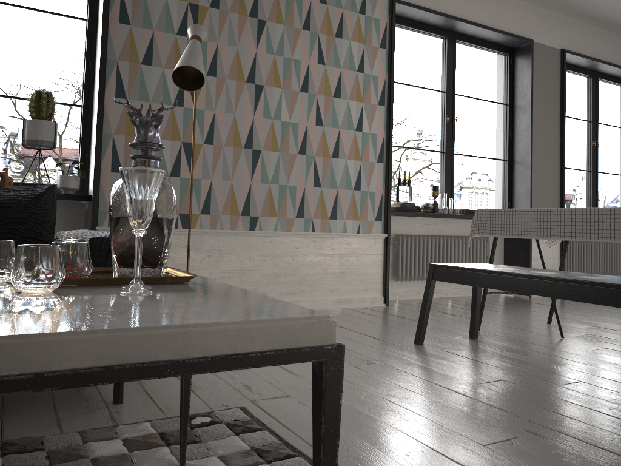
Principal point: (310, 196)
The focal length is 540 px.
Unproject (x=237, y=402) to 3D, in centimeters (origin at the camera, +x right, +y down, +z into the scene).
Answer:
(-26, 74, 193)

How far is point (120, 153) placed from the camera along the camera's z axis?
349cm

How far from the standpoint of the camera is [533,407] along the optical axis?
6.50ft

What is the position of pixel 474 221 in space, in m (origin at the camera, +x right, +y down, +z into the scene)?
(1.05, 0.16, 3.44)

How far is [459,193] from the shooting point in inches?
1858

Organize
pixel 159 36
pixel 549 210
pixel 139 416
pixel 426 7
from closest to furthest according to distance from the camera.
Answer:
pixel 139 416 → pixel 549 210 → pixel 159 36 → pixel 426 7

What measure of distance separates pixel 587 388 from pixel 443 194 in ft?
9.84

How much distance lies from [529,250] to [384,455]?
14.2ft

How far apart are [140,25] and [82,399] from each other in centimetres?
252

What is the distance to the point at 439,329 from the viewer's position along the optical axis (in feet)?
11.5

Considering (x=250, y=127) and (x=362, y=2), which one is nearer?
(x=250, y=127)

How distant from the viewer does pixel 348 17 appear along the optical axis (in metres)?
4.41

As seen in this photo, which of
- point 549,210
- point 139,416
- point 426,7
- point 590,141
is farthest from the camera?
point 590,141

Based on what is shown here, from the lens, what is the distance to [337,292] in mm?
4262

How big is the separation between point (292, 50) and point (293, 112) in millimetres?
480

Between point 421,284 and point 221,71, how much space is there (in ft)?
8.90

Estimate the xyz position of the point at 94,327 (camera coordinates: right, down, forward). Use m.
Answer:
(-0.26, 0.16, 0.65)

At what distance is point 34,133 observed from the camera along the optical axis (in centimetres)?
319

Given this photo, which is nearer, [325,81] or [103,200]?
[103,200]

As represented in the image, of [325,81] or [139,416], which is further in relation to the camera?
[325,81]

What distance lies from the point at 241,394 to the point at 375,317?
78.5 inches

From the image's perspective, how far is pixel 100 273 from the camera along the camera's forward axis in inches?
50.2

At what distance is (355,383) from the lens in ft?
7.24
